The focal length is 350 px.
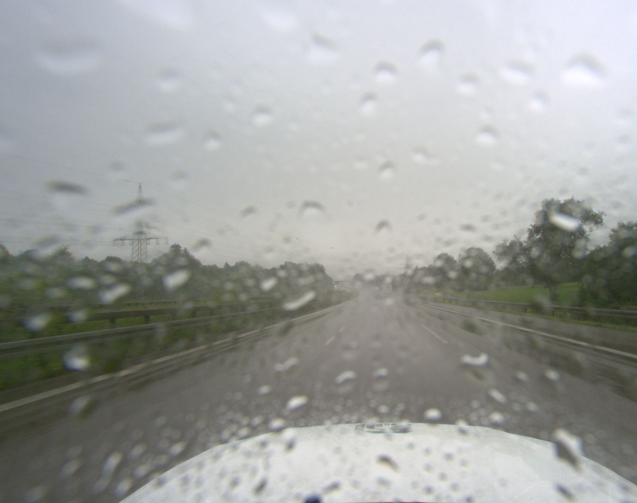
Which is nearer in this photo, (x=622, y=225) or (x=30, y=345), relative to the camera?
(x=30, y=345)

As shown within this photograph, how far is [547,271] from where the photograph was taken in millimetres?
54131

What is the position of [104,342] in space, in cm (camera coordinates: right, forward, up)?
(-495, 907, -221)

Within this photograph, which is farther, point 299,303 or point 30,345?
point 299,303

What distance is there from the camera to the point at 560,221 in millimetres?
48334

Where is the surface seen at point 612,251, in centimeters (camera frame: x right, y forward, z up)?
(1585, 1636, 6)

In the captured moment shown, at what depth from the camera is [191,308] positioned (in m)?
13.4

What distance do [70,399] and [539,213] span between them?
194ft

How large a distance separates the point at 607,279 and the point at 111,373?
70.0ft

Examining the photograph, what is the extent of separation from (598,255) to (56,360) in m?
23.6

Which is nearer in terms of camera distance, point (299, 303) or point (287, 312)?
point (287, 312)

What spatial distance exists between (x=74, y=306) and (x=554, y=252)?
179ft

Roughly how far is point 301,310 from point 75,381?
20.6m

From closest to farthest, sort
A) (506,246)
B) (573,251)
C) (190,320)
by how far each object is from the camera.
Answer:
1. (190,320)
2. (573,251)
3. (506,246)

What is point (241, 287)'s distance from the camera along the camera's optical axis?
74.1 feet

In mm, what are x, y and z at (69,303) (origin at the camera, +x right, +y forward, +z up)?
(-6943, 11235, -1590)

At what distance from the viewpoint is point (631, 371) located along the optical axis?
17.9 feet

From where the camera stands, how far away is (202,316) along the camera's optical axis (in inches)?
580

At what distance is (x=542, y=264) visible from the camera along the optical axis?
5396 cm

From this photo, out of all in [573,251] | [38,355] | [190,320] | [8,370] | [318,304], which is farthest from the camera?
[573,251]

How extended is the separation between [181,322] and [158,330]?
1.04 metres

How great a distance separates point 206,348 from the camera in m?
10.9

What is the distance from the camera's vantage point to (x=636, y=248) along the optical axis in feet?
47.1
